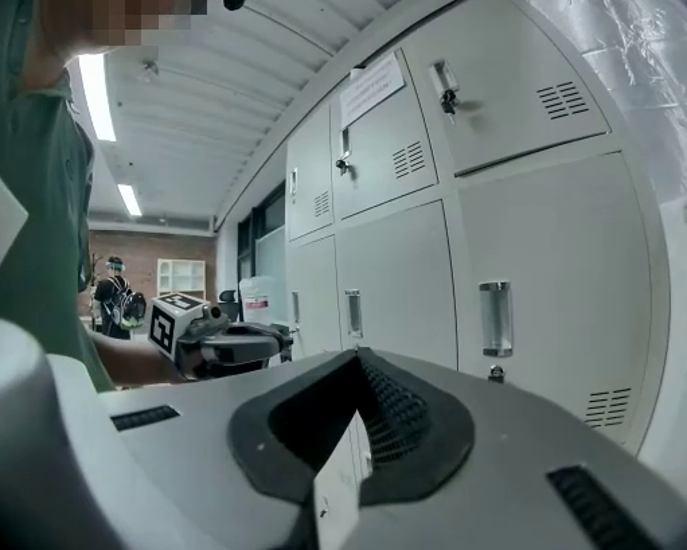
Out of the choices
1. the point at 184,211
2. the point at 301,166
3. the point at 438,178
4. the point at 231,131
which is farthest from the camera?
the point at 184,211

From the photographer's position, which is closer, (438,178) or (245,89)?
(438,178)

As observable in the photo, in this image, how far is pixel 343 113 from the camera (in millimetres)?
561

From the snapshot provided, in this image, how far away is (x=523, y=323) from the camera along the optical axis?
25.5 cm

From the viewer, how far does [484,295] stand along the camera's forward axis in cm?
30.6

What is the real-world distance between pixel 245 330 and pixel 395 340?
30.8 centimetres

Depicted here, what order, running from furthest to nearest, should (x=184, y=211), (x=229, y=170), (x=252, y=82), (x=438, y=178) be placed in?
(x=184, y=211) → (x=229, y=170) → (x=252, y=82) → (x=438, y=178)

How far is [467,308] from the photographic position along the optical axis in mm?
329

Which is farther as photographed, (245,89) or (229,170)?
(229,170)

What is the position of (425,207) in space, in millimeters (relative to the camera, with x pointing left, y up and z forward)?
(-168, 136, 382)

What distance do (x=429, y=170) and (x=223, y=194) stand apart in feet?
11.732

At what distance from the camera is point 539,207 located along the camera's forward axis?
0.230 metres

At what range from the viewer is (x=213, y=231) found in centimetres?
388.7

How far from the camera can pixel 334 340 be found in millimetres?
600

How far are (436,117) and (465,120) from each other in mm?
70

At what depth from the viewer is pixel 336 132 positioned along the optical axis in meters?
0.592

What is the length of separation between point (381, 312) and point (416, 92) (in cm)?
55.6

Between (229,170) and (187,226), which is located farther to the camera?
(187,226)

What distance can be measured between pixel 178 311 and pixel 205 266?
4.681 metres

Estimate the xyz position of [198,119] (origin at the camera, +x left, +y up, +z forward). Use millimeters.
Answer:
(1383, 1390, 1354)

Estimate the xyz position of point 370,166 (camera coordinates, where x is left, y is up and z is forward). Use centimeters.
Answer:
(-6.9, 28.7, 48.8)

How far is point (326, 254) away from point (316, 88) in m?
1.559

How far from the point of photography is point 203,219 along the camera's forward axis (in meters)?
3.845
